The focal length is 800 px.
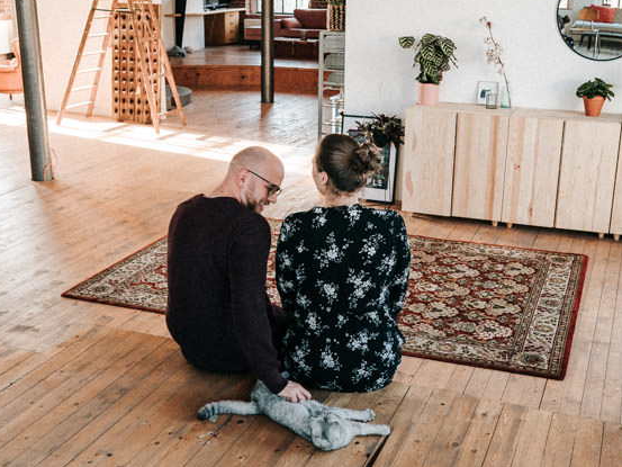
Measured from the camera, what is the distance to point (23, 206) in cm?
639

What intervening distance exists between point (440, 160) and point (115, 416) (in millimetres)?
3901

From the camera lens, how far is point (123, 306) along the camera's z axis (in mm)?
4515

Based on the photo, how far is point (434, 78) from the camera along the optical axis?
6163mm

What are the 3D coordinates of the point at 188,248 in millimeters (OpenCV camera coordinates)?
(-404, 48, 2633)

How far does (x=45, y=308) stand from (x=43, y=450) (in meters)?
2.11

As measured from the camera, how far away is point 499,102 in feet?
20.3

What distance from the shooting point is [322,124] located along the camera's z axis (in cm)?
805

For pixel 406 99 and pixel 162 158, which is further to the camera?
pixel 162 158

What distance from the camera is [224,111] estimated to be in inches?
421

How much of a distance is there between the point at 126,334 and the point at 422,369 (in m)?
1.42

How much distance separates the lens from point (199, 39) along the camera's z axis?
15.1 metres

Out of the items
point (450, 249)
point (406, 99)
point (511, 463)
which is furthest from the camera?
point (406, 99)

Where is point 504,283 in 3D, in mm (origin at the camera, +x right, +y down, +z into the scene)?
(1177, 302, 4954)

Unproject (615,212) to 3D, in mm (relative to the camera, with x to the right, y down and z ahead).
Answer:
(2126, -149, 5704)

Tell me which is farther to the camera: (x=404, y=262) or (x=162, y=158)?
(x=162, y=158)

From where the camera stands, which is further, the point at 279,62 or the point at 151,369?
the point at 279,62

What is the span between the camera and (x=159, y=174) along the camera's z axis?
292 inches

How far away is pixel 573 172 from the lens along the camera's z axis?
5.75 meters

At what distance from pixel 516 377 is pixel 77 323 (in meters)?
2.28

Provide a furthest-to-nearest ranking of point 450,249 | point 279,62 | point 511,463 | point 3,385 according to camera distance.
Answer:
point 279,62 → point 450,249 → point 3,385 → point 511,463

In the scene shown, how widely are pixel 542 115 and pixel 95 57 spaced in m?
6.28

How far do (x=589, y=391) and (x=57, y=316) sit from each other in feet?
9.02
